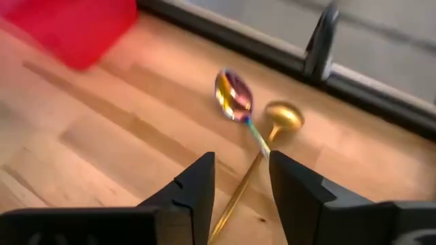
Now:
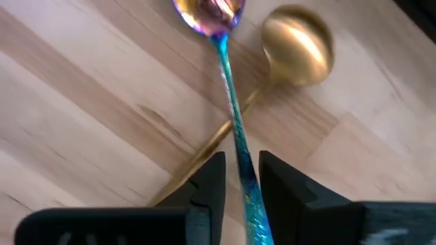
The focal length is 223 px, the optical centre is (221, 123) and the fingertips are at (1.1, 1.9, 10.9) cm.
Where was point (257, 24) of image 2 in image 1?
[262, 110]
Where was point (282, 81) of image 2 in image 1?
[281, 132]
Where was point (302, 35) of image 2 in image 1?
[284, 110]
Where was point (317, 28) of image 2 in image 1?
[291, 108]
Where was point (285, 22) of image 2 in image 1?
[274, 107]
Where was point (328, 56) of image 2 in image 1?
[300, 118]
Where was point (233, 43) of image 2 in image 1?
[253, 120]
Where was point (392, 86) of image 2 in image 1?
[342, 129]
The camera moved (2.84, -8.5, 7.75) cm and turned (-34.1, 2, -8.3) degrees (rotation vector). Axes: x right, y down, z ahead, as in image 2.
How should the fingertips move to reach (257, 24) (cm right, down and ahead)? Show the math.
Match in image 1: (262, 110)
Lens distortion: small
Without the rotation = (262, 110) rotated by (34.1, -2, 8.3) degrees = (276, -38)
Parallax in y = -38 - 24 = -62 px
Pixels from centre = -38 - 123 = -161 px
Depth = (focal length × move down - pixels from centre × move ahead) / parallax = (223 × (-8.5) - (-161) × 7.75) / (-62) = (-1895.5 - (-1247.75)) / (-62) = -647.75 / (-62) = 10.4 cm
Right of the camera = (x - centre x) × depth / focal length = (257 - 221) × 10.4 / 223 = 1.7 cm
Down from the camera = (y - centre y) × depth / focal length = (24 - 123) × 10.4 / 223 = -4.6 cm
From the fingertips = (right, down, depth) - fingertips = (1.7, -4.6, 10.4) - (1.1, 1.9, 10.9) = (0.6, -6.5, -0.5) cm
Would the fingertips close on that exact spot? no
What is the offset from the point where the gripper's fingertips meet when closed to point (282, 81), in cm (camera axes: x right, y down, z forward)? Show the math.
Match in image 1: (281, 132)
Lens distortion: small
Without the rotation = (281, 132) rotated by (34.1, -2, 8.3) degrees = (290, -4)
Parallax in y = -4 - 81 = -85 px
Pixels from centre = -4 - 123 = -127 px
Depth = (focal length × move down - pixels from centre × move ahead) / parallax = (223 × (-8.5) - (-127) × 7.75) / (-85) = (-1895.5 - (-984.25)) / (-85) = -911.25 / (-85) = 10.7 cm
Right of the camera = (x - centre x) × depth / focal length = (282 - 221) × 10.7 / 223 = 2.9 cm
Down from the camera = (y - centre y) × depth / focal length = (81 - 123) × 10.7 / 223 = -2.0 cm
From the fingertips = (right, down, depth) - fingertips = (2.9, -2.0, 10.7) - (1.1, 1.9, 10.9) = (1.8, -3.9, -0.2) cm
Would the fingertips close on that exact spot? no
